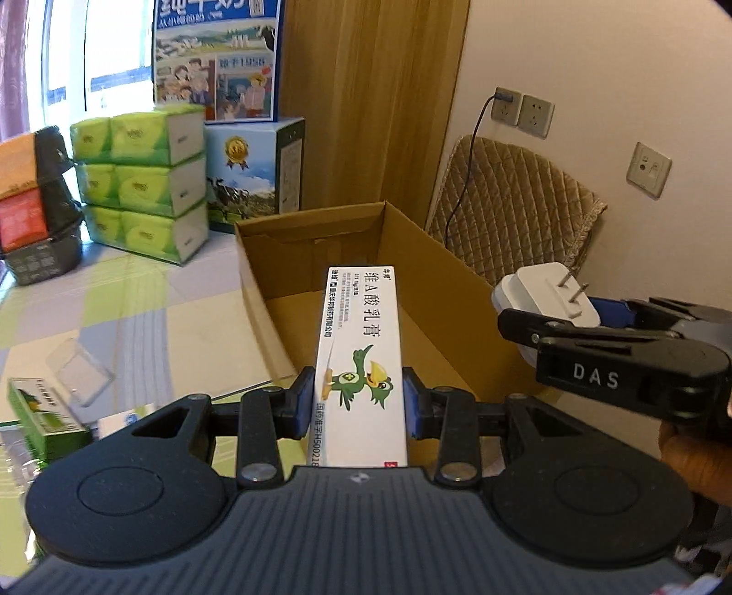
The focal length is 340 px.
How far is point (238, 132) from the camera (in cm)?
47.9
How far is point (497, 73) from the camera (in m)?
0.67
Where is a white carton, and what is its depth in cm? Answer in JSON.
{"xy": [357, 426], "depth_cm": 12.3}
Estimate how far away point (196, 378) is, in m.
0.35
